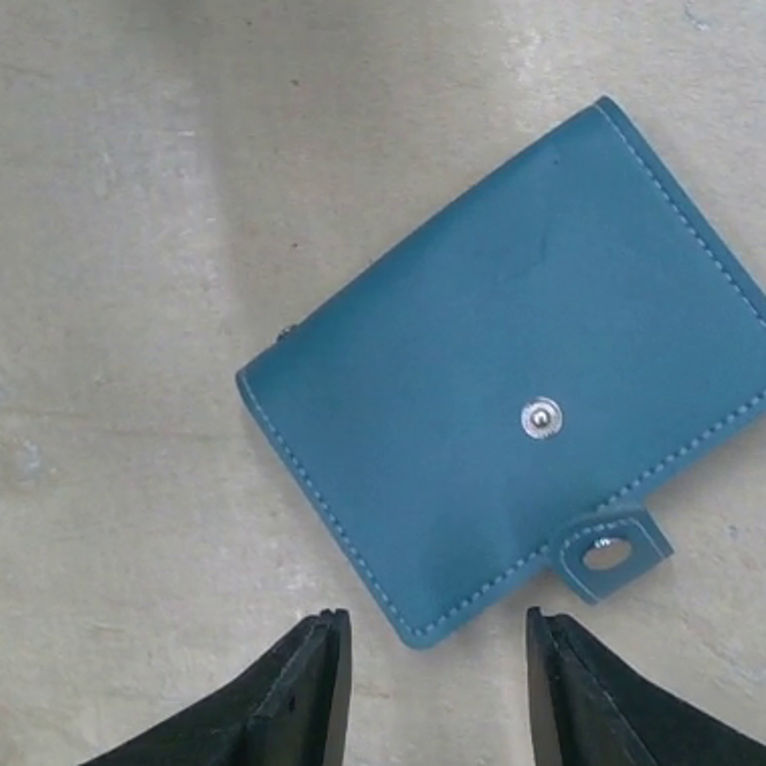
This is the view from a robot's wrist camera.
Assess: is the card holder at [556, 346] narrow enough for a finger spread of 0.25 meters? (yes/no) Yes.
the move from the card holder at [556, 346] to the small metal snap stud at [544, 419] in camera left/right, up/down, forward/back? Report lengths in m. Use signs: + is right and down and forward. [-0.003, +0.015, +0.000]
